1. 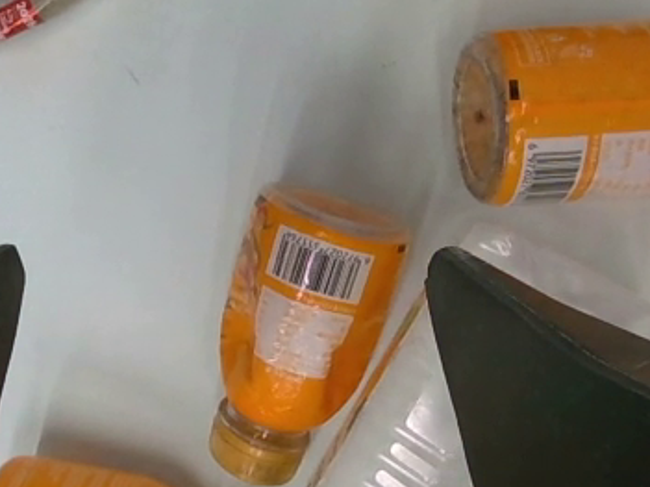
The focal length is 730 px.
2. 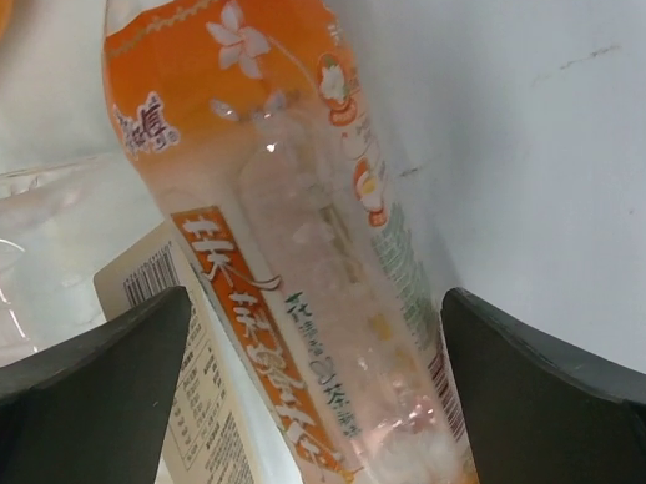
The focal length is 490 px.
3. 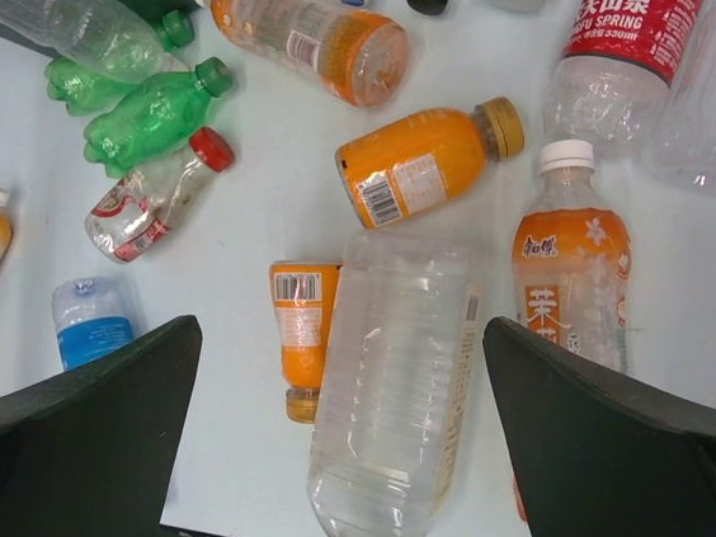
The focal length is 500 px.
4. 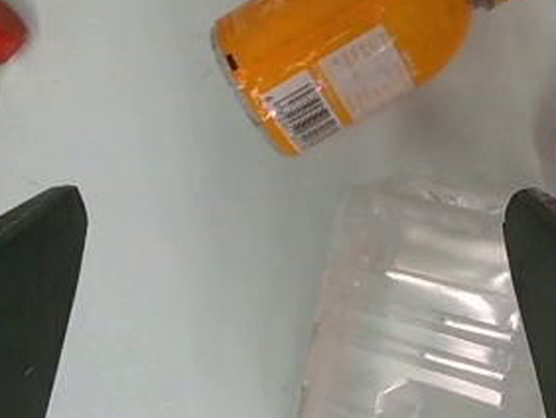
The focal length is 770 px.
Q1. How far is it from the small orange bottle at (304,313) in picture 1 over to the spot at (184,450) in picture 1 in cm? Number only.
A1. 11.8

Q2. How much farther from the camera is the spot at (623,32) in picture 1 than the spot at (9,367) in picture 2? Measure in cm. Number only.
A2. 16.0

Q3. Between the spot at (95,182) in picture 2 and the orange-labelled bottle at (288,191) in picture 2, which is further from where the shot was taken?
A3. spot at (95,182) in picture 2

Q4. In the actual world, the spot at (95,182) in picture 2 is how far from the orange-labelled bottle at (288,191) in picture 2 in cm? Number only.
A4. 11.0

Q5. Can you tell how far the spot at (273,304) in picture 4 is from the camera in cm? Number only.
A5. 36.5

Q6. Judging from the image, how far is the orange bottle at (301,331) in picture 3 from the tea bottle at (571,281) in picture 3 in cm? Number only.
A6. 17.4

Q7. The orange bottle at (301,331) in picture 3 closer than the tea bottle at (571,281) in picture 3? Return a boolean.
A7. False

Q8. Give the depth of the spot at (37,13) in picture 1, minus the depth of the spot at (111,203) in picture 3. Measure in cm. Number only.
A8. -13.7

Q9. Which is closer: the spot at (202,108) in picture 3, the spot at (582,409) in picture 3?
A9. spot at (582,409) in picture 3

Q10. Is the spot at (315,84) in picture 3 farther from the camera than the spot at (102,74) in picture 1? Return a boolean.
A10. True

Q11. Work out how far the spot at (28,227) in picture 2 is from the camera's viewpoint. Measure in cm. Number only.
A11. 20.1

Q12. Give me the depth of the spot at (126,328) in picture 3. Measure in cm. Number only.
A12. 46.3

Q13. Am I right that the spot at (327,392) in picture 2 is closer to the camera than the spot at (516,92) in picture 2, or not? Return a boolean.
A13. True

